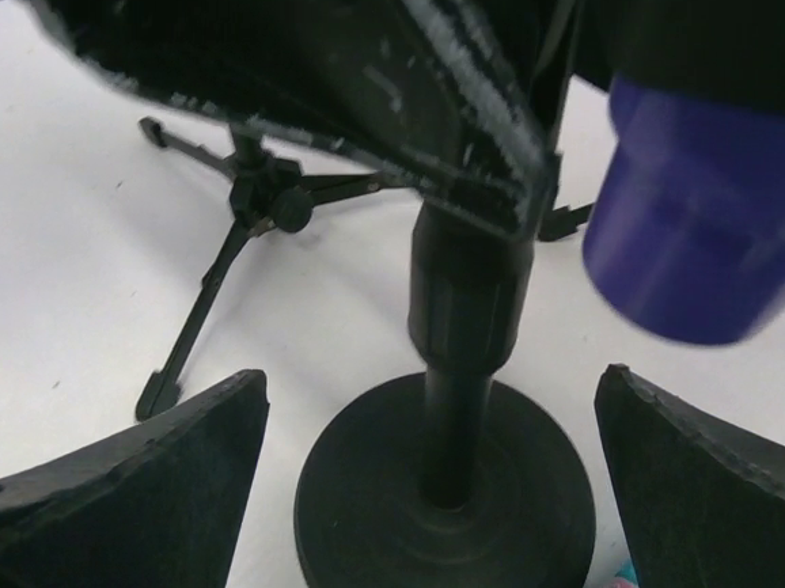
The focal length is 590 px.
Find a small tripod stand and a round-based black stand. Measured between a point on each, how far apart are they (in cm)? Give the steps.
Small tripod stand: pixel (275, 196), depth ≈ 27.9 cm
Round-based black stand: pixel (414, 564), depth ≈ 19.7 cm
Gap across the image ≈ 15.6 cm
Depth gap = 27.9 - 19.7 = 8.2 cm
Total distance = sqrt(gap across the image^2 + depth gap^2) = sqrt(15.6^2 + 8.2^2) = 17.6 cm
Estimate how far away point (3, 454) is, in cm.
23.1
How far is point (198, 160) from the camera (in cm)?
33.1
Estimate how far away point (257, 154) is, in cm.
27.1
